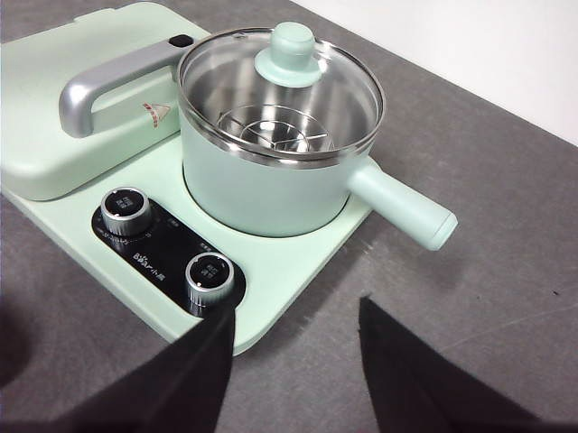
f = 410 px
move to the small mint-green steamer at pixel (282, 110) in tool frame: left 1.3 cm, up 2.8 cm, forward 27.1 cm
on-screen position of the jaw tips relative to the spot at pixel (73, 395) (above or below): above
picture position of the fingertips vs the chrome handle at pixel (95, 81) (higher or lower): lower
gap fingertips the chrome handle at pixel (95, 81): 26.9 cm
